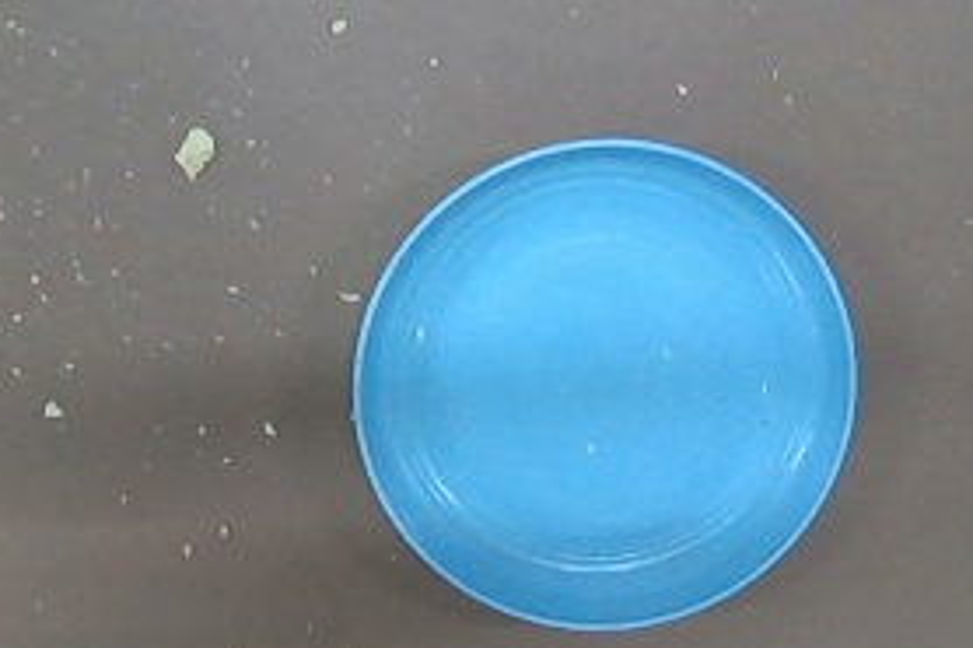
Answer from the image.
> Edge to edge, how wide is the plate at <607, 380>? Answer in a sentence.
Side to side, the width of the plate at <607, 380> is about 0.199 m.
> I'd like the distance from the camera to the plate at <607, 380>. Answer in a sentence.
Judging by eye, the plate at <607, 380> is 0.551 m from the camera.
